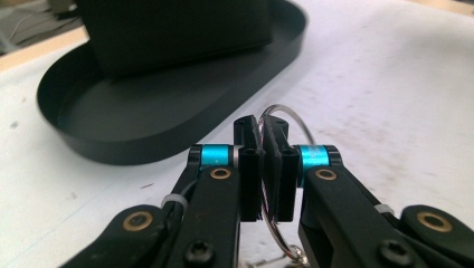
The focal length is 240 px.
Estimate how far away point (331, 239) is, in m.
0.058
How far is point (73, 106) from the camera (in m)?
0.225
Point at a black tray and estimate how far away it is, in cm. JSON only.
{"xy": [129, 120], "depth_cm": 21.4}
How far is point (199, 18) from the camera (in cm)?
24.8
